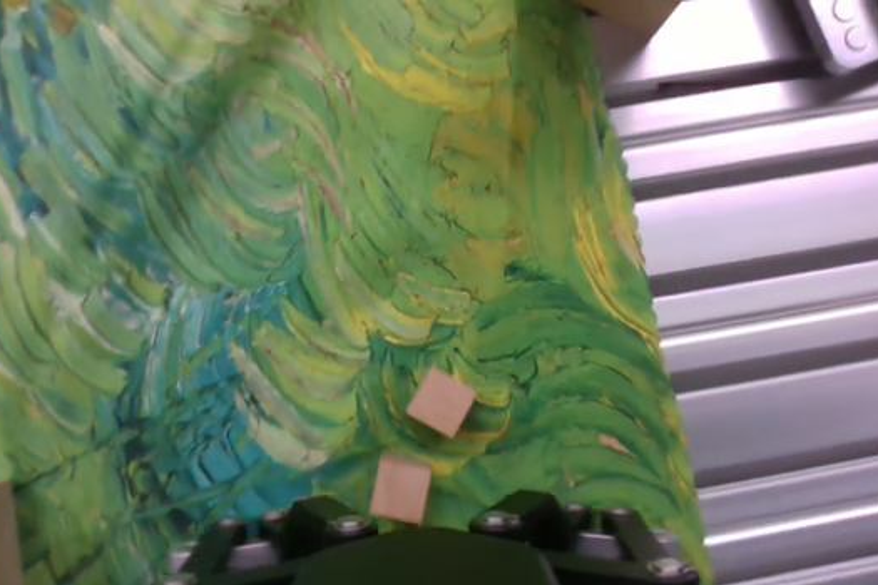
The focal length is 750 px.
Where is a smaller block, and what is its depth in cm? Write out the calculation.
Location: (403, 477)
Edge pixels: (395, 518), (407, 461)
Size in the image = sqrt((407 - 395)**2 + (518 - 461)**2) = 58 px
True size ~ 2.1 cm
Depth = focal length * true size / size in the image = 750 * 2.1 / 58 = 27.2 cm
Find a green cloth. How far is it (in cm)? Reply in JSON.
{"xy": [261, 203], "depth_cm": 30.6}
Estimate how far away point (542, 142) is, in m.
0.312
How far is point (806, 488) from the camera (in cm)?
30.8
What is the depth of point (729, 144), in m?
0.317
